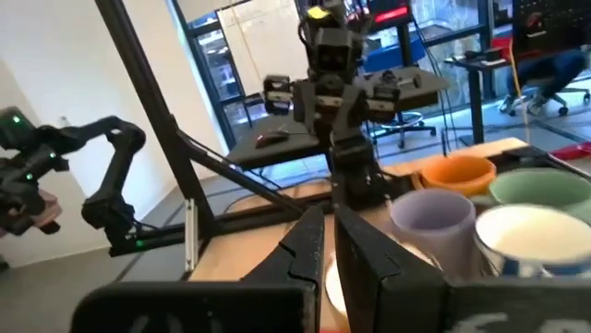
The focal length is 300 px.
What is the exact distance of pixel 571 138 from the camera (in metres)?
2.284

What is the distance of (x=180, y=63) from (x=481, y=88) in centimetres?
289.8

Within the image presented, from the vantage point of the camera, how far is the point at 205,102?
336.9cm

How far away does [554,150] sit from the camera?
2202mm

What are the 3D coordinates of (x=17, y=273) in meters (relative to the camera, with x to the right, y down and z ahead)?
(-2.865, 1.077, 2.989)

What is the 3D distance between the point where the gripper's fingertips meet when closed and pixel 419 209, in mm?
291

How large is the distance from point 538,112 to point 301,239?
144.24 inches

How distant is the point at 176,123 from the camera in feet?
2.074

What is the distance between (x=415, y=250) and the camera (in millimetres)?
262

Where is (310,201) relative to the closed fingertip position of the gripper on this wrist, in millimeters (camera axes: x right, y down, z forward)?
(12, 63, 593)

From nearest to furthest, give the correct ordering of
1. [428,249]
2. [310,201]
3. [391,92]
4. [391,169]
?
[428,249]
[391,92]
[310,201]
[391,169]

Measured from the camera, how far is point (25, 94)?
2224 mm

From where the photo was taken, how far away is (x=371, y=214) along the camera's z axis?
61.5 cm

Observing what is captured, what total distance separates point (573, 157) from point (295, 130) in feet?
7.092

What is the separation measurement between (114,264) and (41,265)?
3.492ft

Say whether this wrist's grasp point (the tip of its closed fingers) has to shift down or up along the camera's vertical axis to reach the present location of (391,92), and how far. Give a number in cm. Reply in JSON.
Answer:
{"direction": "up", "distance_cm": 11.7}

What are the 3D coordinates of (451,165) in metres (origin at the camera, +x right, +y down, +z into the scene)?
(0.219, -0.002, 0.435)

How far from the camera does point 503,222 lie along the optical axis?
0.274 metres

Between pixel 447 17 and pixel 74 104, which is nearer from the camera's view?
pixel 74 104

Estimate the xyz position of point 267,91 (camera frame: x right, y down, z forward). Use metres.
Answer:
(-0.047, -0.106, 0.420)

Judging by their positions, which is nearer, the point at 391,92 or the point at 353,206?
the point at 391,92

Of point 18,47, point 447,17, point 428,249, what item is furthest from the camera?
point 447,17

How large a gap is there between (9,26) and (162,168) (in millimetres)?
1794

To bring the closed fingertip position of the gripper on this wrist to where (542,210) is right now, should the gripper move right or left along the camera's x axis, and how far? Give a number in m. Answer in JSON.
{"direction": "right", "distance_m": 0.210}

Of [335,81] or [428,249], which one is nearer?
[428,249]

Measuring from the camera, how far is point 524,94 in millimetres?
2889

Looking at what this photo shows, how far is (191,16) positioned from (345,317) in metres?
3.583
